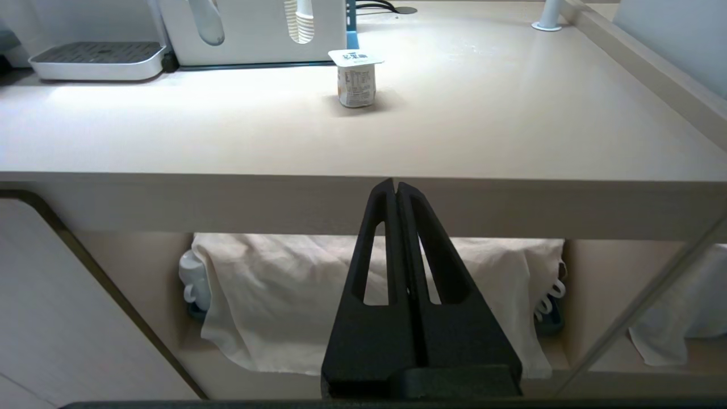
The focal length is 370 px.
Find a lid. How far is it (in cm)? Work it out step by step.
Pixel: (347, 57)
Edge pixels: (331, 58), (380, 58)
Apparent size = 380 - 331 = 49 px
Actual size ≈ 6.3 cm
Distance = focal length × actual size / apparent size = 370 × 6.3 / 49 = 47.6 cm
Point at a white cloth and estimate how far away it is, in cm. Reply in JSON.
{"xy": [276, 273], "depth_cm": 72.9}
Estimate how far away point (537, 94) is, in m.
0.529
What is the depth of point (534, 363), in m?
0.733
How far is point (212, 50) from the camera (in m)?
0.588
